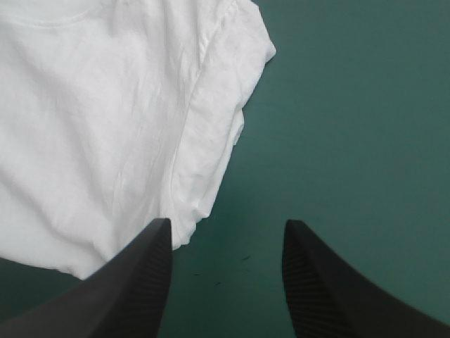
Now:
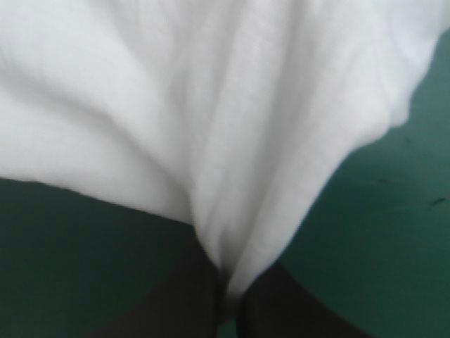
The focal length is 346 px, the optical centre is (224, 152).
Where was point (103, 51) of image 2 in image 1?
[92, 220]
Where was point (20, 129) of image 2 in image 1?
[53, 248]
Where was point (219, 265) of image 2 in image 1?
on the gripper
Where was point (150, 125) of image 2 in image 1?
[106, 249]
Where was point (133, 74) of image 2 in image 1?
[102, 229]
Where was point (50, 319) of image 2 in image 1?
out of view
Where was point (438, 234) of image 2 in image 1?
[219, 299]
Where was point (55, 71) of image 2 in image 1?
[74, 227]
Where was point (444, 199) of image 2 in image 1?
[219, 283]
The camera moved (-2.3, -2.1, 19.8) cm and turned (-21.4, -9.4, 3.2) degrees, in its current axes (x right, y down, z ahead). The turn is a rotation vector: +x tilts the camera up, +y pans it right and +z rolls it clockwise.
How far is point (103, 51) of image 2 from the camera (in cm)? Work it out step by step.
Match in image 1: (92, 220)
Lens distortion: small
Corrected for the turn = (92, 220) rotated by (21.4, 9.4, -3.2) degrees = (155, 94)
Parallax in x = 155 - 103 = 52 px
Pixels from centre = 155 - 224 = -69 px
Depth = (focal length · move right - pixels from centre · move ahead) / parallax = (346 · (-2.3) - (-69) · 19.8) / 52 = (-795.8 - (-1366.2)) / 52 = 570.4 / 52 = 11.0 cm
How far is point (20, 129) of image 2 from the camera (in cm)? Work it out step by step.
Match in image 1: (53, 248)
Lens distortion: small
Corrected for the turn = (53, 248) rotated by (21.4, 9.4, -3.2) degrees = (125, 121)
Parallax in x = 125 - 20 = 105 px
Pixels from centre = 125 - 224 = -99 px
Depth = (focal length · move right - pixels from centre · move ahead) / parallax = (346 · (-2.3) - (-99) · 19.8) / 105 = (-795.8 - (-1960.2)) / 105 = 1164.4 / 105 = 11.1 cm
